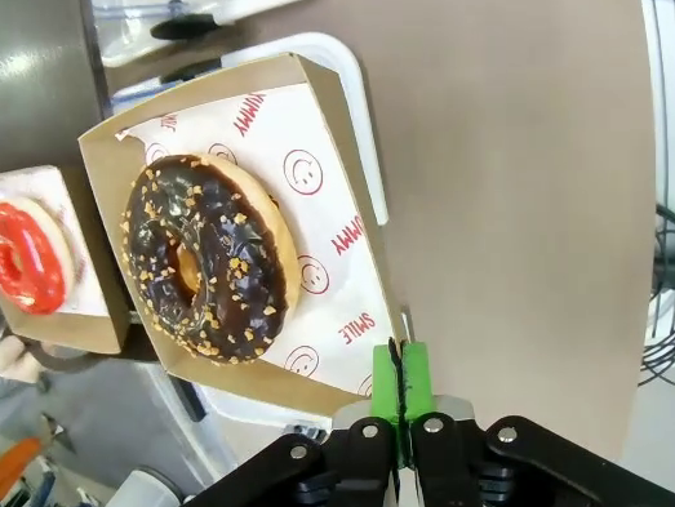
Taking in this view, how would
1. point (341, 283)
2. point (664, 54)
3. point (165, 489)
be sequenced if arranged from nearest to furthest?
1. point (341, 283)
2. point (664, 54)
3. point (165, 489)

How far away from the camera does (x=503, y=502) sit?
0.315ft

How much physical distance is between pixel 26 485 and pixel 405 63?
5930 mm

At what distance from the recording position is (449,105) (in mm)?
385

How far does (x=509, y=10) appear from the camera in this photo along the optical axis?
0.334 metres

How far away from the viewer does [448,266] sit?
0.452 m

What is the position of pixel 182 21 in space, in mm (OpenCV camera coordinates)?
(-139, -203, 363)

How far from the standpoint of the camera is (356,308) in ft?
0.563

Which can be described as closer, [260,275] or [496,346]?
[260,275]

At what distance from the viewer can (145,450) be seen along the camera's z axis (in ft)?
8.678

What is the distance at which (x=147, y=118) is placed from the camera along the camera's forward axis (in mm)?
175

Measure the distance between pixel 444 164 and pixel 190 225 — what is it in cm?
29.7

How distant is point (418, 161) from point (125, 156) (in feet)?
0.933

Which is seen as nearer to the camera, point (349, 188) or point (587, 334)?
point (349, 188)

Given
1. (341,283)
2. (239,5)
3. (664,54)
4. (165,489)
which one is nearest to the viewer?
(341,283)

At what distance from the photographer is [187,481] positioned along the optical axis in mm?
2626

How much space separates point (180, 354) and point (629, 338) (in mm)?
438

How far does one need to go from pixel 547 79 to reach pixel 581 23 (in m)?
0.058

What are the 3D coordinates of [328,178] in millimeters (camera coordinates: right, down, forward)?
(-3, -25, 153)

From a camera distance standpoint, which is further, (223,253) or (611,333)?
(611,333)

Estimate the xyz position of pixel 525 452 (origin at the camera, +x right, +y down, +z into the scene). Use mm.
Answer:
(41, 44, 90)

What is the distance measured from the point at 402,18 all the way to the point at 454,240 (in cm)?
21.1

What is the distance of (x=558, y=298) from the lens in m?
0.430
